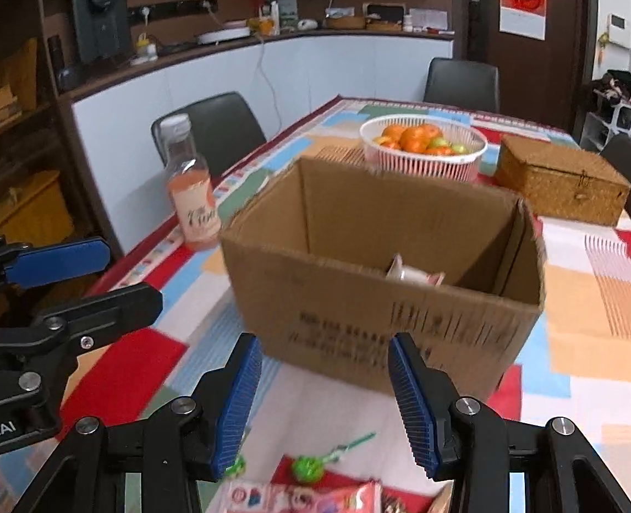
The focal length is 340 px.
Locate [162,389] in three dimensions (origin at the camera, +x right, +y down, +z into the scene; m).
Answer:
(-0.156, 0.136, 0.303)

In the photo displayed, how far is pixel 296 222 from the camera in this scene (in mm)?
367

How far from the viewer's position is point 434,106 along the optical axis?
1048mm

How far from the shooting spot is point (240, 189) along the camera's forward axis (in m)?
0.609

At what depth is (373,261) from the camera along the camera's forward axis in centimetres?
37.9

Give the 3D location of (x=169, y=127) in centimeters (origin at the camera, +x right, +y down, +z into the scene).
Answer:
(-18.4, -15.9, 37.4)

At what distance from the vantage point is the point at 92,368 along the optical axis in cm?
31.8

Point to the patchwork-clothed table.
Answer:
(622,311)

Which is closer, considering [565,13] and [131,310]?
[131,310]

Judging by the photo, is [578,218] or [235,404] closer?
[235,404]

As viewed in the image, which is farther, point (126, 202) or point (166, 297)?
point (126, 202)

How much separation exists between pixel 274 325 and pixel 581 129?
2434 millimetres

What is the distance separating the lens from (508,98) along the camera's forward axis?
74.91 inches

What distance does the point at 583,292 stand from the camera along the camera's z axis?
0.351 m

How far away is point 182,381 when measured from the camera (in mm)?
312

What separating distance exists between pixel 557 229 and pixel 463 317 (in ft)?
1.381

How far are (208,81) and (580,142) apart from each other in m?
2.270

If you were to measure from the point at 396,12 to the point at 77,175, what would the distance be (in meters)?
1.948
